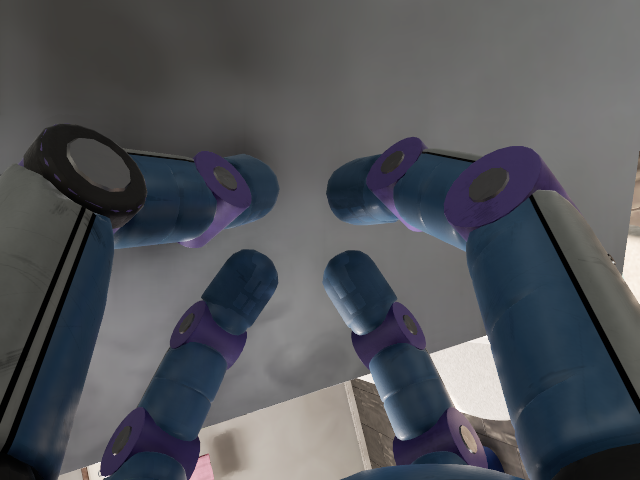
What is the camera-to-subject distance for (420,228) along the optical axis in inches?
4.81

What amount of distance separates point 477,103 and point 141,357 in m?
0.213

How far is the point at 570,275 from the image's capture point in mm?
69

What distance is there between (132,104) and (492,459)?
2.445 meters

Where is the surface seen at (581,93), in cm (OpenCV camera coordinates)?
(15.4, -8.6, 27.8)

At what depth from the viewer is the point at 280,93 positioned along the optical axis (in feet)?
0.693

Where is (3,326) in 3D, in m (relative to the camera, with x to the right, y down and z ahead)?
(-0.039, 0.011, 0.059)

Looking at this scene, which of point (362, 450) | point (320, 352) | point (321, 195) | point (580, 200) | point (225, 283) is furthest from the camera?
point (362, 450)

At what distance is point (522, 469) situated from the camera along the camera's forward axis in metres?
2.069

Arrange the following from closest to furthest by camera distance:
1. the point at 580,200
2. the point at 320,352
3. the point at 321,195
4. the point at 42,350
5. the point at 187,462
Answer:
1. the point at 42,350
2. the point at 187,462
3. the point at 321,195
4. the point at 320,352
5. the point at 580,200

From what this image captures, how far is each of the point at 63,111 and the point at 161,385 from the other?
11.1cm

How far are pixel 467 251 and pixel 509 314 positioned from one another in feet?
0.073

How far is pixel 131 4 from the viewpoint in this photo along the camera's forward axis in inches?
7.10

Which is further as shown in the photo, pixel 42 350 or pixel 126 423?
pixel 126 423

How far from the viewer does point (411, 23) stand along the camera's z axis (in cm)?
22.6

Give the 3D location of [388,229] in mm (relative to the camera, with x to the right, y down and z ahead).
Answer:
(37, -6, 253)

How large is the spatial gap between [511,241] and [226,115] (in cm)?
15.4

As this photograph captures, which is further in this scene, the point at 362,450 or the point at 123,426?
the point at 362,450

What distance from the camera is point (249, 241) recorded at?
225mm

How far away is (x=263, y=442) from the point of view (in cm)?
363.4

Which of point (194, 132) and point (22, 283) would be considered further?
point (194, 132)

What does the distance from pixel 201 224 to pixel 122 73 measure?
0.103 meters

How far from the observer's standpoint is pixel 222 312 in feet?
0.542
